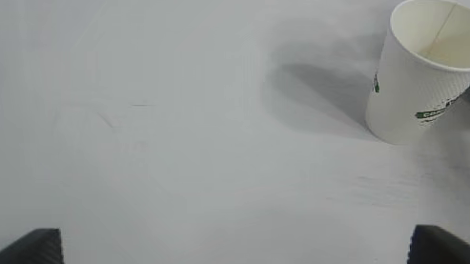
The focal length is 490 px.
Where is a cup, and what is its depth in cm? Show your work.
Pixel: (440, 44)
Opposite edges: (388, 33), (454, 100)
Size in the image = √((454 - 388)² + (100 - 33)²) = 94 px
Real size ≈ 8.0 cm
Depth = focal length · real size / size in the image = 490 · 8.0 / 94 = 41.7 cm
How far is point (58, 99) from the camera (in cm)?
47.2
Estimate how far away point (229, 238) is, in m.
0.400
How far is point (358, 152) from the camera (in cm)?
46.8
